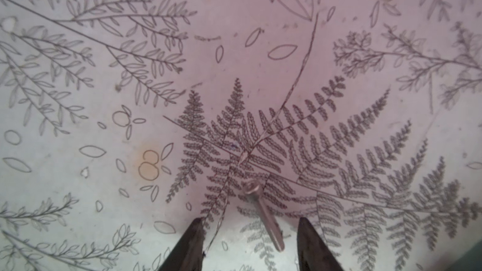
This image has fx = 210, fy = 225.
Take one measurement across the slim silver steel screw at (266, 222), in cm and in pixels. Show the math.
Real size ≈ 3.8 cm
Edge pixels: (250, 182), (279, 251)
Size in the image = sqrt((279 - 250)^2 + (251 - 182)^2) = 75 px
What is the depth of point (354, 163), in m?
0.097
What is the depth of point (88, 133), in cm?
8.7
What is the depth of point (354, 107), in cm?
9.2
